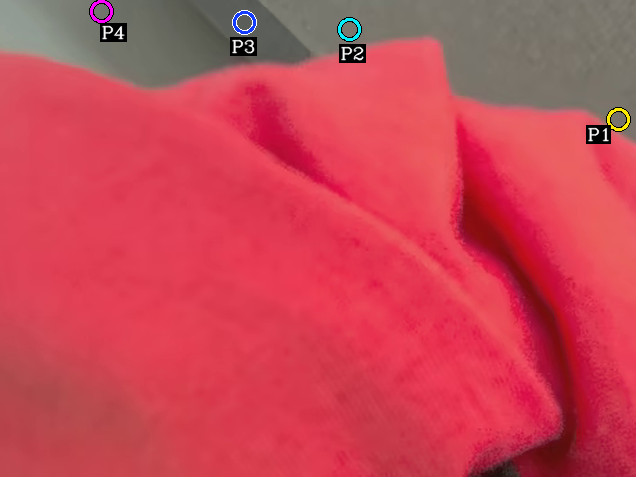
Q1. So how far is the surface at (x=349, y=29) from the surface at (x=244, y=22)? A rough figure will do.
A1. 0.08 m

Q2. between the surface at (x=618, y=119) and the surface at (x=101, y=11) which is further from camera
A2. The surface at (x=101, y=11)

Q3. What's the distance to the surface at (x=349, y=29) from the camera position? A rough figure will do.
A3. 0.34 m

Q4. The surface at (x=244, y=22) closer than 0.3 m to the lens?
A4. No

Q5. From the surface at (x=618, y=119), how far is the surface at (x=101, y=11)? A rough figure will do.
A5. 0.34 m

